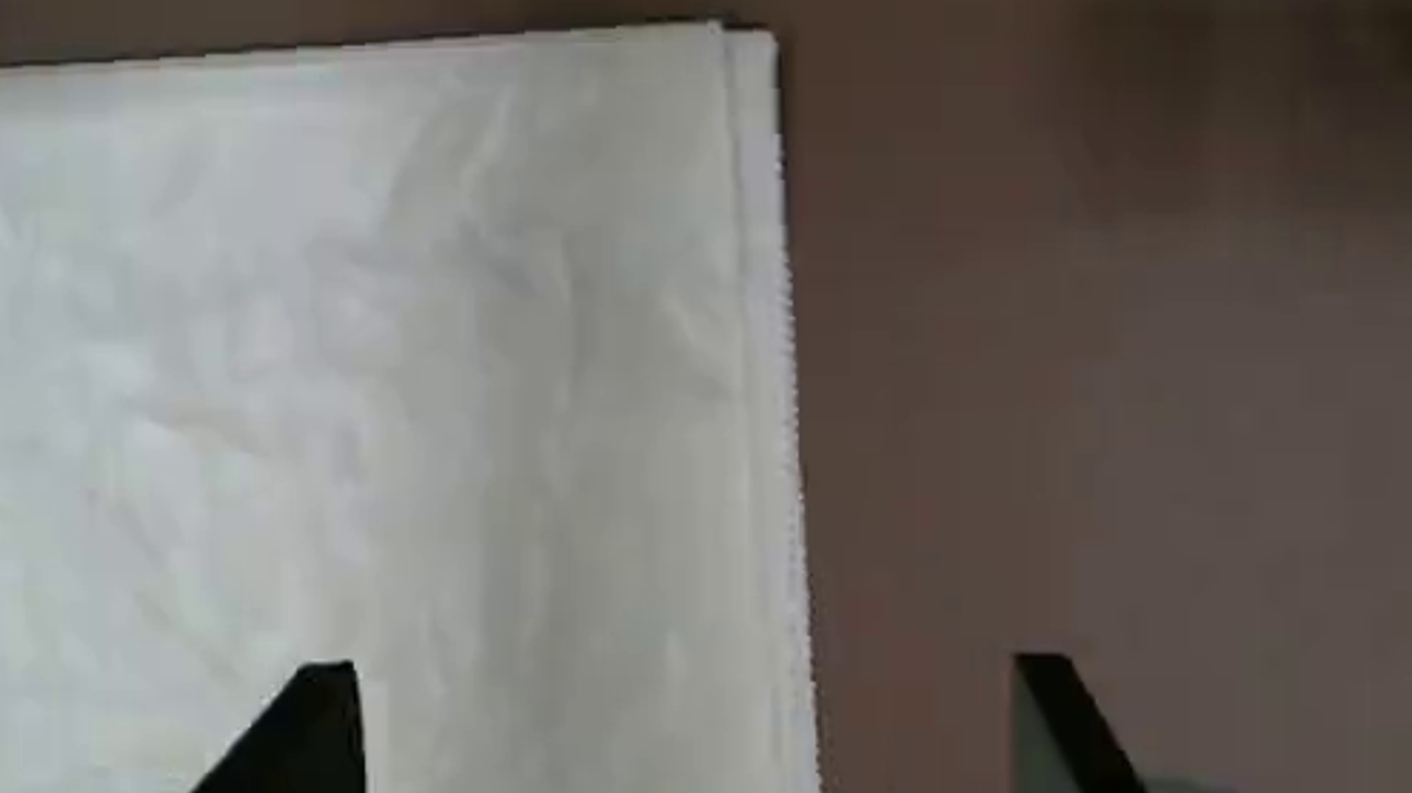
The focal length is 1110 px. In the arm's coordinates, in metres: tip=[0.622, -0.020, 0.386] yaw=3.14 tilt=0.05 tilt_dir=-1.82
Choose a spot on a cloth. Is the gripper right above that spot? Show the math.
Cloth: pixel (261, 363)
Going straight down, the gripper lands at: (733, 336)
Gap right in the picture ≈ -0.226 m
Gap up in the picture ≈ -0.009 m
Picture right, in the arm's axes = (cos(yaw), sin(yaw)) = (cos(3.14), sin(3.14)) = (-1.000, 0.002)
Picture up, in the arm's axes = (-sin(yaw), cos(yaw)) = (-0.002, -1.000)
Move = gap right · picture right + gap up · picture up = -0.226 · (-1.000, 0.002) + (-0.009) · (-0.002, -1.000) = (0.226, 0.009) m
Goal = tip + move = (0.622, -0.020) + (0.226, 0.009) = (0.848, -0.011) m
Length of the move = √(0.226² + 0.009²) = 0.226 m
Lined up (within 0.02 m)? 0.226 ≥ 0.02, so no
